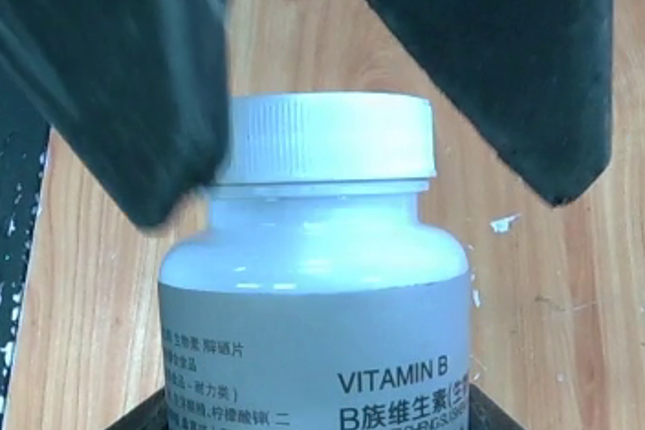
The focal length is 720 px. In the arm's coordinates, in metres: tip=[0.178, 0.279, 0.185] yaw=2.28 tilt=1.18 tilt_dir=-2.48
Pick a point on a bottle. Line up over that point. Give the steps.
Bottle: at (316, 310)
Spot straight below the gripper: (326, 400)
Gap right in the image: about -0.006 m
Gap up in the image: about 0.001 m
Image right, in the arm's axes = (cos(yaw), sin(yaw)) = (cos(2.28), sin(2.28)) = (-0.651, 0.759)
Image up, in the arm's axes = (-sin(yaw), cos(yaw)) = (-0.759, -0.651)
Move = gap right * image right + gap up * image up = -0.006 * (-0.651, 0.759) + 0.001 * (-0.759, -0.651) = (0.003, -0.005) m
New position = tip + move = (0.178, 0.279) + (0.003, -0.005) = (0.181, 0.274) m
Length of the move = sqrt(0.003^2 + (-0.005)^2) = 0.006 m
Lined up before the move (within 0.02 m)? 0.006 < 0.02, so yes
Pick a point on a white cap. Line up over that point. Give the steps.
White cap: at (323, 136)
Spot straight below the gripper: (326, 400)
Gap right in the image: about -0.006 m
Gap up in the image: about 0.024 m
Image right, in the arm's axes = (cos(yaw), sin(yaw)) = (cos(2.28), sin(2.28)) = (-0.651, 0.759)
Image up, in the arm's axes = (-sin(yaw), cos(yaw)) = (-0.759, -0.651)
Move = gap right * image right + gap up * image up = -0.006 * (-0.651, 0.759) + 0.024 * (-0.759, -0.651) = (-0.014, -0.020) m
New position = tip + move = (0.178, 0.279) + (-0.014, -0.020) = (0.164, 0.259) m
Length of the move = sqrt((-0.014)^2 + (-0.020)^2) = 0.024 m
Lined up before the move (within 0.02 m)? 0.024 >= 0.02, so no
